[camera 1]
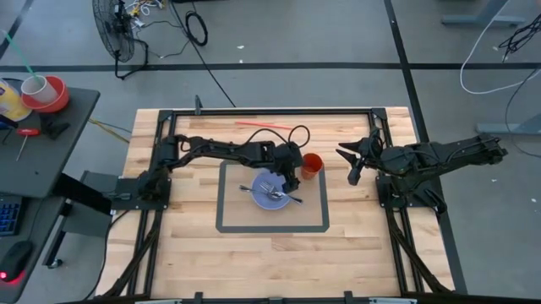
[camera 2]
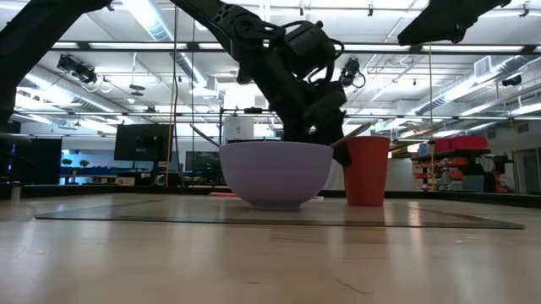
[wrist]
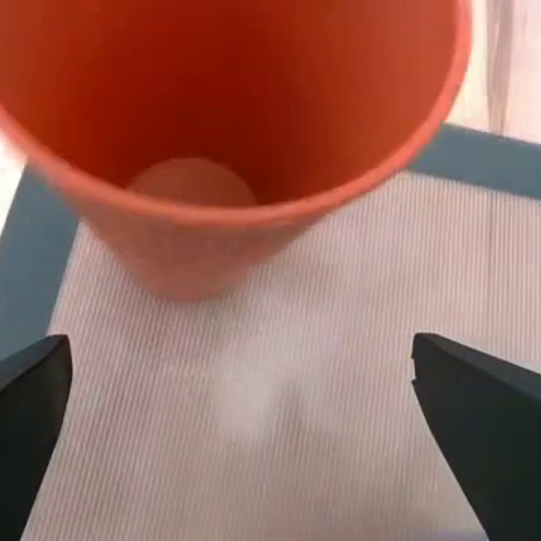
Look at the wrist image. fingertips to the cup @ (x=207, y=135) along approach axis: 69 mm
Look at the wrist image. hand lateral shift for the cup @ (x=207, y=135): left by 9 mm
